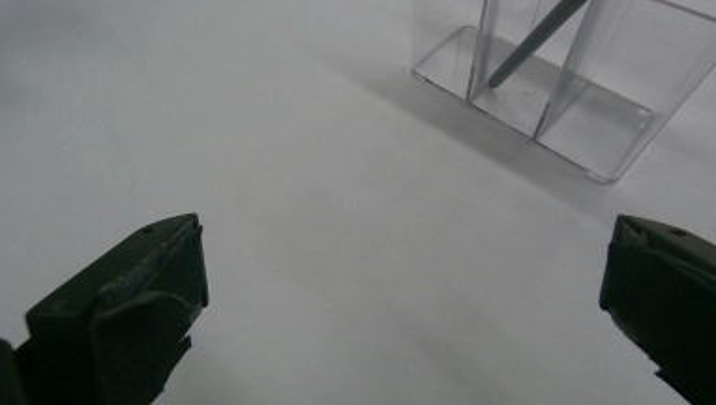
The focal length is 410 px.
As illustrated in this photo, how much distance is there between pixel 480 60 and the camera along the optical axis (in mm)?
197

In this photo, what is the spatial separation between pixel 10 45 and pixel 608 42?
1.223 feet

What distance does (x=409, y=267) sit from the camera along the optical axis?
180mm

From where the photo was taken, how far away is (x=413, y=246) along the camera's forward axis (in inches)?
7.31

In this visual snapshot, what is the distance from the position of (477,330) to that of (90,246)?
18.6cm

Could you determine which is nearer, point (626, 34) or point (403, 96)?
point (626, 34)

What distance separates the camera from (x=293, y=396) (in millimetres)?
157

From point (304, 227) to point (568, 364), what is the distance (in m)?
0.125

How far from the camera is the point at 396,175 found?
8.13 inches

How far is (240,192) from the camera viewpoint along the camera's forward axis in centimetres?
21.0

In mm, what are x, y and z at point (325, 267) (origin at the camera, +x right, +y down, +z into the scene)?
(-15, 29, 184)

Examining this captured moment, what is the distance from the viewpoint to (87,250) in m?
0.200

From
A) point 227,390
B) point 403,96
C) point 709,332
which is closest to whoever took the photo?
point 709,332

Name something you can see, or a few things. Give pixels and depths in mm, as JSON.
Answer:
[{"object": "organizer", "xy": [566, 89], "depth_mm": 173}, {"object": "pen", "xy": [542, 32], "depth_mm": 162}]

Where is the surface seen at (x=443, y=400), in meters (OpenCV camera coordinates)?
(0.032, 0.075, 0.152)

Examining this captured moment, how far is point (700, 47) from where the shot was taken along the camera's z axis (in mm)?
126

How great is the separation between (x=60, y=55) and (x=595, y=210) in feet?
1.137

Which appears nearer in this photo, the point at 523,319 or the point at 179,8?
the point at 523,319
